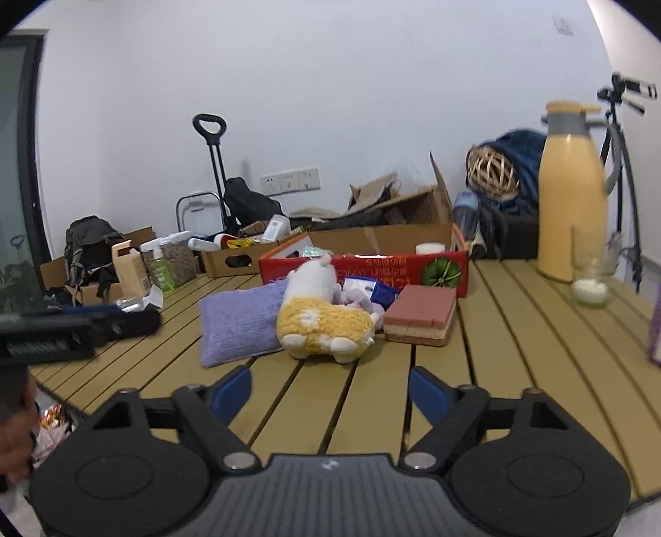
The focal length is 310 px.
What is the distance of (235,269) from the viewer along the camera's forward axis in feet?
2.289

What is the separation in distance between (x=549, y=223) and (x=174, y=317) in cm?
67.8

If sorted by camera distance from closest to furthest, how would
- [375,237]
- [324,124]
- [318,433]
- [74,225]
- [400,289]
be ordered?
[318,433] → [400,289] → [375,237] → [324,124] → [74,225]

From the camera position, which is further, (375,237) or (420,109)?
(420,109)

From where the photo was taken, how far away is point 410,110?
960 millimetres

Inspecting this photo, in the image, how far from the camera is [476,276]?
0.491 metres

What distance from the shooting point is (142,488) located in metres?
0.041

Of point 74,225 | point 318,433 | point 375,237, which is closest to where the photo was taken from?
point 318,433

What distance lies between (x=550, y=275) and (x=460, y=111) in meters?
0.813

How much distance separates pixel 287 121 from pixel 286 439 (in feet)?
3.981

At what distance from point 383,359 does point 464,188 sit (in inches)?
37.79

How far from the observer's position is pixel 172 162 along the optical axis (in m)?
1.281

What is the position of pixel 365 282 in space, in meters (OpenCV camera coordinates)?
(0.041, -0.019, 0.372)

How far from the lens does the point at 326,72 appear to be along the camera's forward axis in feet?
3.190

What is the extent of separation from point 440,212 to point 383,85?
627 millimetres

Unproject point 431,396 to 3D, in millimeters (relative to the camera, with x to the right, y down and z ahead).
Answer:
(38, 37, 108)

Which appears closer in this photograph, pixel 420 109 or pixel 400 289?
pixel 400 289

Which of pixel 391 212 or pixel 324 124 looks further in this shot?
pixel 324 124

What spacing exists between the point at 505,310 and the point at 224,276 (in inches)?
23.94

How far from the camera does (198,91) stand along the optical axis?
3.634ft

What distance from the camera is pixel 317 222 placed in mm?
826

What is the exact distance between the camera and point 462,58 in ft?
2.676

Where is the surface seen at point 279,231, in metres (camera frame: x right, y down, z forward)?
(-0.116, -0.150, 0.668)
